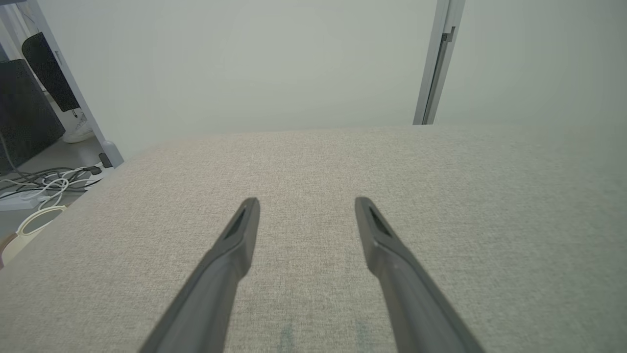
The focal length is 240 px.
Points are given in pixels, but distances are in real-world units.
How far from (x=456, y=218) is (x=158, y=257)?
0.884ft

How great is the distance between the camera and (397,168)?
295mm

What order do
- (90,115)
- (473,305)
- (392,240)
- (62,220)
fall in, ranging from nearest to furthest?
1. (392,240)
2. (473,305)
3. (62,220)
4. (90,115)

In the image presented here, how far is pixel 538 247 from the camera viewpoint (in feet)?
0.635

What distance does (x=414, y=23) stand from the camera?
0.547 m

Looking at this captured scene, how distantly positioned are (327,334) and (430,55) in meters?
0.655

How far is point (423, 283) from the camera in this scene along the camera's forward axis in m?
0.065

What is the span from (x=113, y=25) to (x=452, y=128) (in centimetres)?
76.6

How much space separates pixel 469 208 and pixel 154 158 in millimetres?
434

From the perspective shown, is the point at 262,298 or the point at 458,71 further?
the point at 458,71

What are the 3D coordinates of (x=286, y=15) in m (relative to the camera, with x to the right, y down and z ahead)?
(-0.061, -0.353, 0.536)

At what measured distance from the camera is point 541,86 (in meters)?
0.636

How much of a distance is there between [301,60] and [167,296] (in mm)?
562

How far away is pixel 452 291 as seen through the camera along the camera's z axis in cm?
17.0

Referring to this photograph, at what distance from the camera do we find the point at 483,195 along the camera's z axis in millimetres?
245

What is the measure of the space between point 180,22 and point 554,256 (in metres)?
0.737

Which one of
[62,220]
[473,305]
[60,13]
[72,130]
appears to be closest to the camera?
[473,305]

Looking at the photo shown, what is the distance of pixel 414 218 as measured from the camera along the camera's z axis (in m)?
0.225

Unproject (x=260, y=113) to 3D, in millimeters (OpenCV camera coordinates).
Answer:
(-147, -163, 676)

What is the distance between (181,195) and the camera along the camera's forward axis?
280 millimetres

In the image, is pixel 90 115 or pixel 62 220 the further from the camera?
pixel 90 115

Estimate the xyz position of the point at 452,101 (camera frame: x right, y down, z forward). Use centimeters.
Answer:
(39.1, -19.8, 67.5)

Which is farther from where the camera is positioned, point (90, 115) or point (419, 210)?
point (90, 115)
